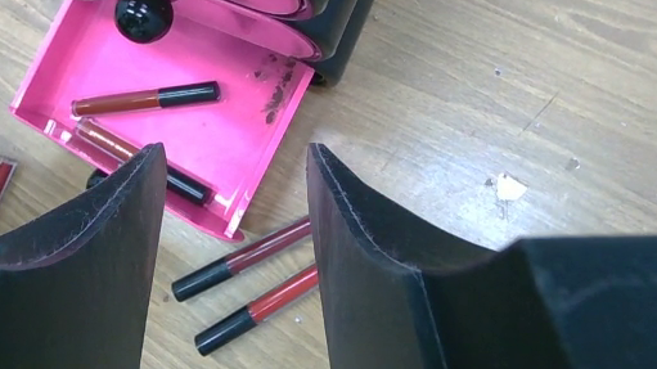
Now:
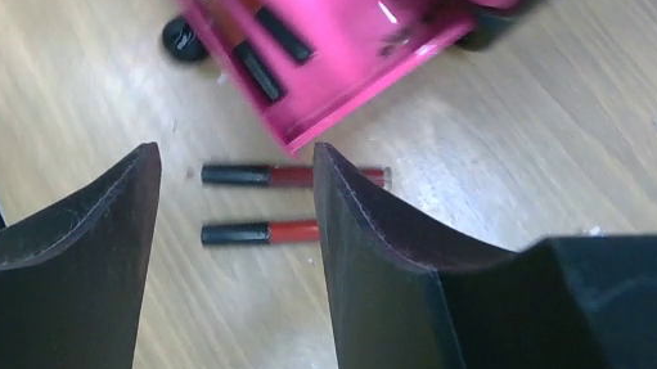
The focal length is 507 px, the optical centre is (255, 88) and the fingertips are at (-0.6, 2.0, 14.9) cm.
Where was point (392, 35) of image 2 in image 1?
[268, 103]
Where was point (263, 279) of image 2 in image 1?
[267, 356]
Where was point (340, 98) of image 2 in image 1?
[247, 174]
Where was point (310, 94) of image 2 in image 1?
[227, 180]
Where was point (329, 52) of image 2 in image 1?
[227, 140]
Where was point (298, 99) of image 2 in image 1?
[220, 189]
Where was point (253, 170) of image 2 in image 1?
[215, 264]
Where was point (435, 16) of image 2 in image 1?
[292, 72]
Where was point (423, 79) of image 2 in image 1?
[312, 123]
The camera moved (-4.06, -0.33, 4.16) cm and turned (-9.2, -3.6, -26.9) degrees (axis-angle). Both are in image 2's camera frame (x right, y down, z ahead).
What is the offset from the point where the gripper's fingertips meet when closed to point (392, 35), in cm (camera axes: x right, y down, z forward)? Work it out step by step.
In image 1: (268, 103)
Lens distortion: small
With the camera's turn undone = (268, 103) rotated by (9.2, 3.6, 26.9) degrees = (310, 36)
Disparity in x = 310 − 392 = -82 px
Pixels from centre = 310 − 255 = 55 px
Depth = (focal length × move right − pixels from centre × move ahead) ÷ disparity = (507 × (-4.06) − 55 × 4.16) ÷ (-82) = (-2058.42 − 228.8) ÷ (-82) = -2287.22 ÷ (-82) = 27.9 cm
Right of the camera = (x − centre x) × depth ÷ focal length = (392 − 255) × 27.9 ÷ 507 = 7.5 cm
Down from the camera = (y − centre y) × depth ÷ focal length = (35 − 88) × 27.9 ÷ 507 = -2.9 cm
Offset = (right, down, depth) − fingertips = (7.5, -2.9, 27.9) − (-0.6, 2.0, 14.9) = (8.1, -4.9, 13.0) cm
Between the fingers? no
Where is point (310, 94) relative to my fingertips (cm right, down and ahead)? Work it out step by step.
In image 1: (227, 180)
Lens distortion: small
With the camera's turn undone = (227, 180) rotated by (9.2, 3.6, 26.9) degrees = (239, 85)
Disparity in x = 239 − 310 = -71 px
Pixels from centre = 239 − 255 = -16 px
Depth = (focal length × move right − pixels from centre × move ahead) ÷ disparity = (507 × (-4.06) − (-16) × 4.16) ÷ (-71) = (-2058.42 − (-66.56)) ÷ (-71) = -1991.86 ÷ (-71) = 28.1 cm
Right of the camera = (x − centre x) × depth ÷ focal length = (310 − 255) × 28.1 ÷ 507 = 3.0 cm
Down from the camera = (y − centre y) × depth ÷ focal length = (94 − 88) × 28.1 ÷ 507 = 0.3 cm
Offset = (right, down, depth) − fingertips = (3.0, 0.3, 28.1) − (-0.6, 2.0, 14.9) = (3.6, -1.7, 13.2) cm
Between the fingers? no
